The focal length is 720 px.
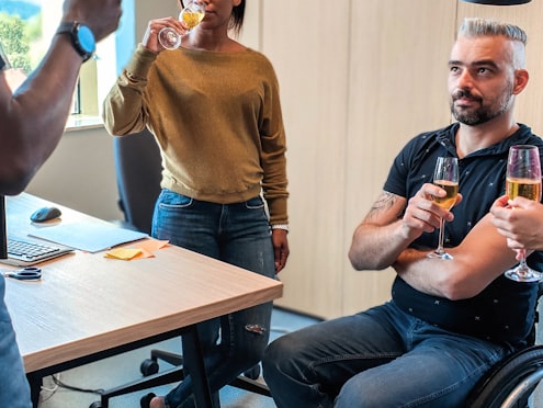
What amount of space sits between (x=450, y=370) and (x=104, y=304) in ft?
2.56

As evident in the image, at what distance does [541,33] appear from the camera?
104 inches

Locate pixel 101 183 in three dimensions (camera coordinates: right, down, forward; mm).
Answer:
(-838, -101, 3520)

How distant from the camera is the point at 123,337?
55.4 inches

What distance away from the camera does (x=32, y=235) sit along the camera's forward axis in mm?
2011

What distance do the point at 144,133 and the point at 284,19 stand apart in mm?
1043

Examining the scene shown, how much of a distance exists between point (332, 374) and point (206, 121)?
808 millimetres

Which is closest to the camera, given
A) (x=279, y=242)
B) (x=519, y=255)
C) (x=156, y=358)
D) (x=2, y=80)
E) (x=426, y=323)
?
(x=2, y=80)

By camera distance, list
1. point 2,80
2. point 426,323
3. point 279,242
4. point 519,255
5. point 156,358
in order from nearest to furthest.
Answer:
point 2,80 < point 519,255 < point 426,323 < point 279,242 < point 156,358

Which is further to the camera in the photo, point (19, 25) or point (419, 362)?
point (19, 25)

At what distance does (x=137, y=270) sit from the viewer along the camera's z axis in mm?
1740

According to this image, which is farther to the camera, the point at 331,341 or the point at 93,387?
the point at 93,387

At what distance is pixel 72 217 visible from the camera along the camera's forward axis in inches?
87.4

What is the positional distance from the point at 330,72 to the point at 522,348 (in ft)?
5.73

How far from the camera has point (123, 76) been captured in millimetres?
1998

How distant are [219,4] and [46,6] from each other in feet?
5.51

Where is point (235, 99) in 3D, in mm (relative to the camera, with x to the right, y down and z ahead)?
(-110, -317, 2166)

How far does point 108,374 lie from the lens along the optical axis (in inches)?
115

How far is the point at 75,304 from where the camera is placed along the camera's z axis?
4.95ft

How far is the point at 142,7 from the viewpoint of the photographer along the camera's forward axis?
345 cm

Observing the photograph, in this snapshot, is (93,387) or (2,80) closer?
(2,80)

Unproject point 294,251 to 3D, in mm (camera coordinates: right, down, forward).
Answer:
(108, 228, 3538)

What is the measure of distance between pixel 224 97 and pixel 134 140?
651mm
